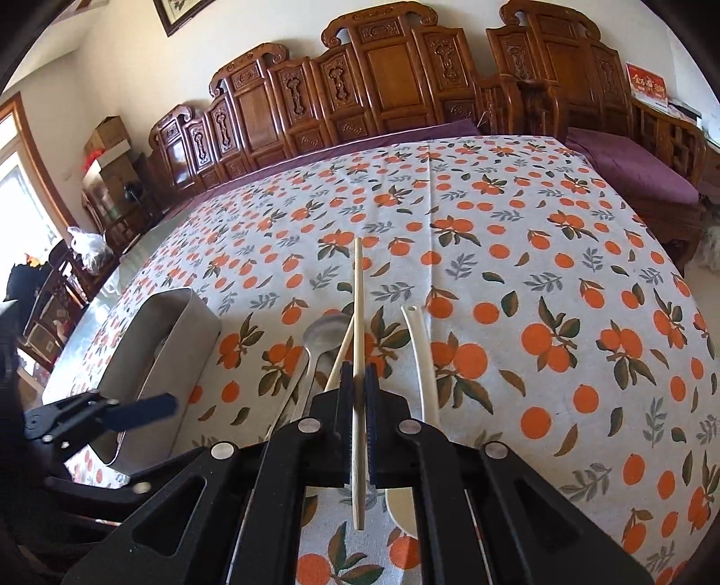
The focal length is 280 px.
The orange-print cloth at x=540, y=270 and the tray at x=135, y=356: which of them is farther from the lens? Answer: The tray is the farther one.
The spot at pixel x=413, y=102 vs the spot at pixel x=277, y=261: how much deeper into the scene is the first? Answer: Estimated 23 inches.
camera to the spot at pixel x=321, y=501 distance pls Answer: Roughly 6 inches from the viewpoint.
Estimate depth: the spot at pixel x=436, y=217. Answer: It's roughly 12 inches from the lens.
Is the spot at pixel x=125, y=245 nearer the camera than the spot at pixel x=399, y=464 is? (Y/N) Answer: N
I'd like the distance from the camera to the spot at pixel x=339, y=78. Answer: I'd estimate 37 inches.
